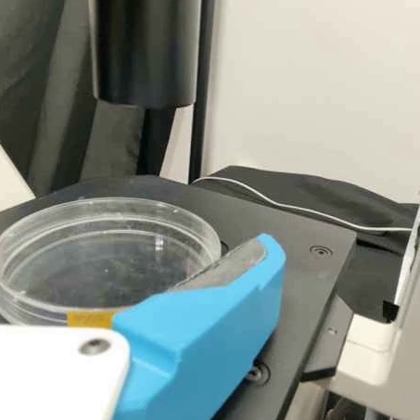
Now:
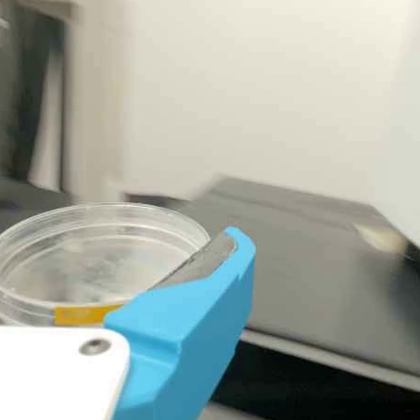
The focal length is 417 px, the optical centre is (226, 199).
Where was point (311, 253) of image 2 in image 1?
out of view
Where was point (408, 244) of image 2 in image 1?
out of view
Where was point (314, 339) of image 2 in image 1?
out of view
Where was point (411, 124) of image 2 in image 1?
out of view
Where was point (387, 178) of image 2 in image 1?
out of view
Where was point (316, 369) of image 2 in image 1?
out of view
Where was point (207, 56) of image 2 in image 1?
out of view
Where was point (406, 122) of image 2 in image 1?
out of view
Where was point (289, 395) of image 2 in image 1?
out of view
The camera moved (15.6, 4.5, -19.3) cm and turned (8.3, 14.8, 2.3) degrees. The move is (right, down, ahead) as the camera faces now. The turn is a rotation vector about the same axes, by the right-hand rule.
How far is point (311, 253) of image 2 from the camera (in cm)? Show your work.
Same point in image 1: out of view, so can't triangulate
Depth ≈ 47.4 cm
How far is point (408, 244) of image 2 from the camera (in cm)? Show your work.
Same point in image 1: out of view, so can't triangulate
Depth ≈ 50.2 cm
